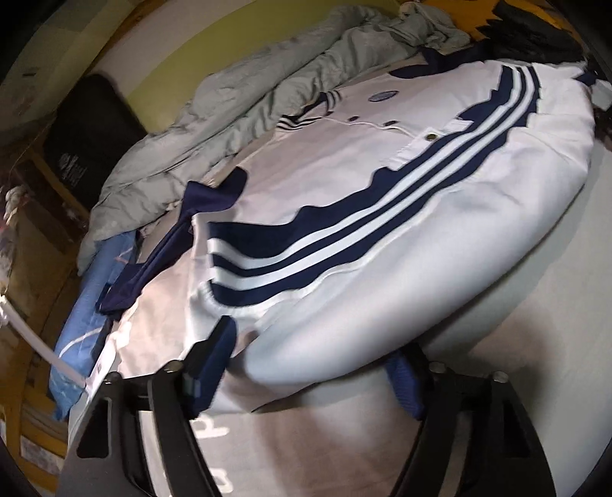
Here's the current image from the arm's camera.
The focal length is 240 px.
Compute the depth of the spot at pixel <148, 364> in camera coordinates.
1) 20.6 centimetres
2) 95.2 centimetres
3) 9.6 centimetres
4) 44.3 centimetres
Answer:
1) 20.6 centimetres
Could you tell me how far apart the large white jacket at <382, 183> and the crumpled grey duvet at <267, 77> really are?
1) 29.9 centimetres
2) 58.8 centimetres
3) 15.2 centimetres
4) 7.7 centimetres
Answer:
2) 58.8 centimetres
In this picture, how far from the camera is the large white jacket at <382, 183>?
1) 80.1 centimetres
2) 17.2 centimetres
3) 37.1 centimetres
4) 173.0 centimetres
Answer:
2) 17.2 centimetres
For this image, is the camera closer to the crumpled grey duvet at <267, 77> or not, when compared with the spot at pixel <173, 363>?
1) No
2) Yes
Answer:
1) No
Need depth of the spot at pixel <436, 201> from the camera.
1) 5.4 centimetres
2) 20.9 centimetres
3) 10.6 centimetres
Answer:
3) 10.6 centimetres
